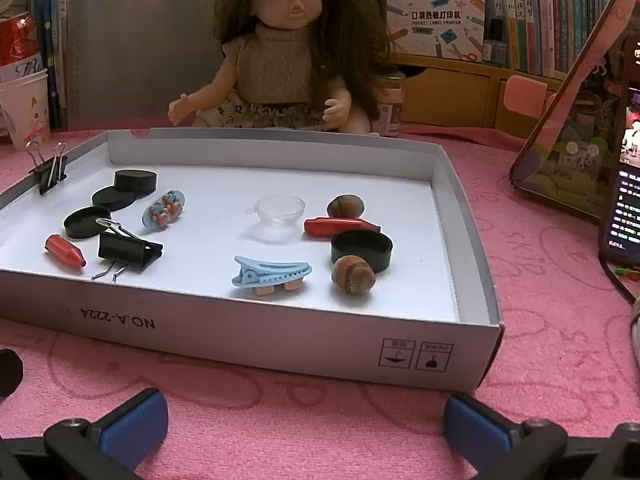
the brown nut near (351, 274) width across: 2 centimeters.
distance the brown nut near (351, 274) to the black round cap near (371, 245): 3 centimeters.
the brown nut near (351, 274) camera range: 21 centimeters.
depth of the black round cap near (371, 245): 24 centimeters.
